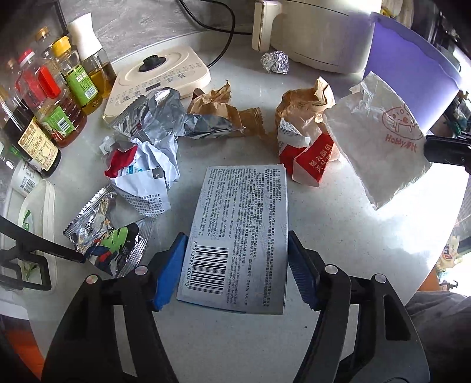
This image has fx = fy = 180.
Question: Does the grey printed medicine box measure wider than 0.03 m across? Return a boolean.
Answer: True

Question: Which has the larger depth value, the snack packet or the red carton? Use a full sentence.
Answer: Between the snack packet and the red carton, the one lying at greater depth is the red carton.

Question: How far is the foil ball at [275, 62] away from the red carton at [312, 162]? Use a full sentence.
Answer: The direct distance between the foil ball and the red carton works out to 0.191 m.

